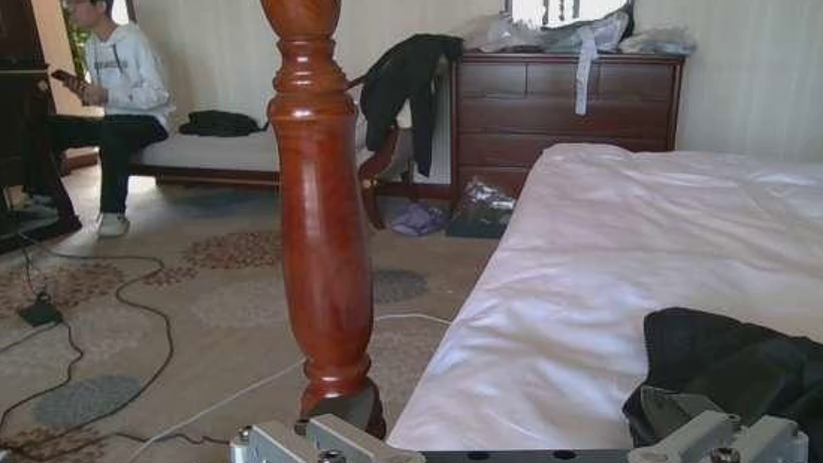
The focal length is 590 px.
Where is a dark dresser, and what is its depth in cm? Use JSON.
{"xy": [513, 99], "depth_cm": 302.9}
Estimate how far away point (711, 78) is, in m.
3.281
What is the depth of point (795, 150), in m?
3.331
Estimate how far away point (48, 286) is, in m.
2.267
